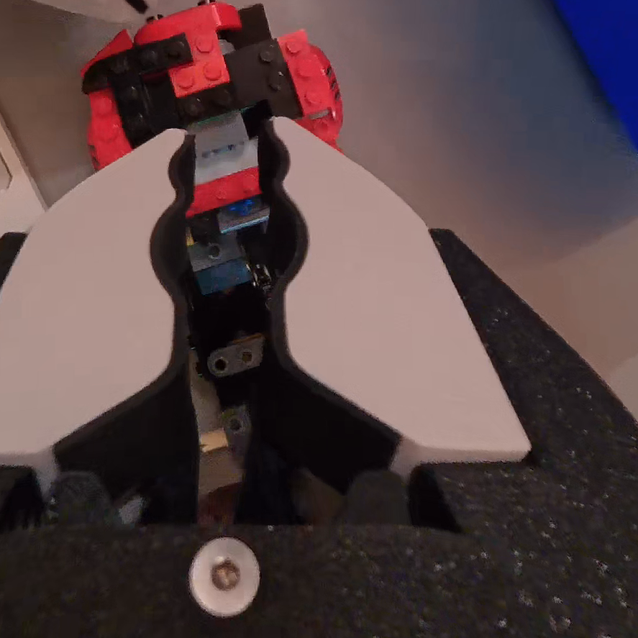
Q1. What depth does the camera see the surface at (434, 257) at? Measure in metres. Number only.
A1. 0.093

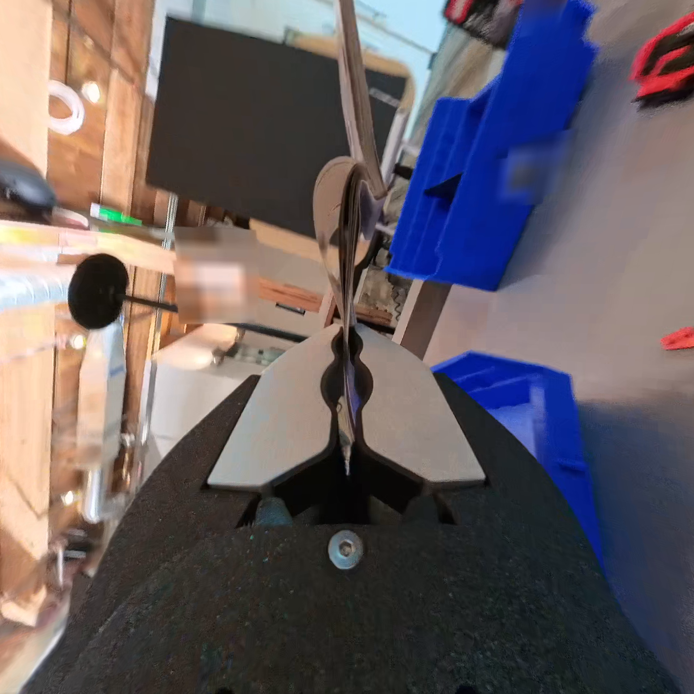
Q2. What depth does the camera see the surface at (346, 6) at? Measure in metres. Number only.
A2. 0.085

